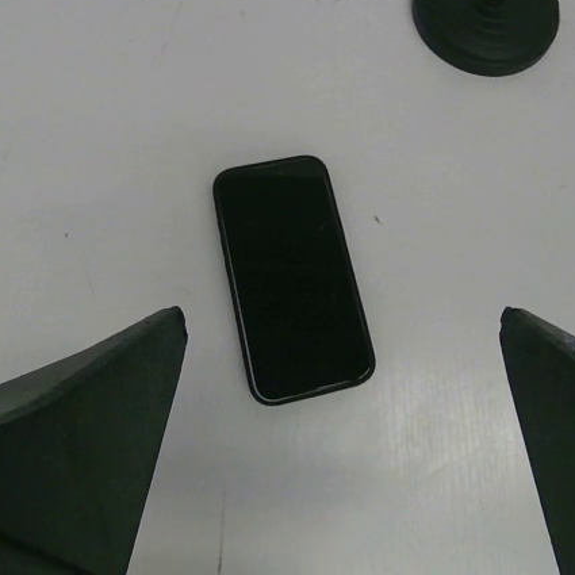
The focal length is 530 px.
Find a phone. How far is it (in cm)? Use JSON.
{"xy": [301, 321], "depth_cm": 31.7}
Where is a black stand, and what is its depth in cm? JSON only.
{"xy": [485, 7], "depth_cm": 38.4}
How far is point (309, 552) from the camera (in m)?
0.29
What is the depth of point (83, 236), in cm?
33.1
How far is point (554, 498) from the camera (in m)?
0.11
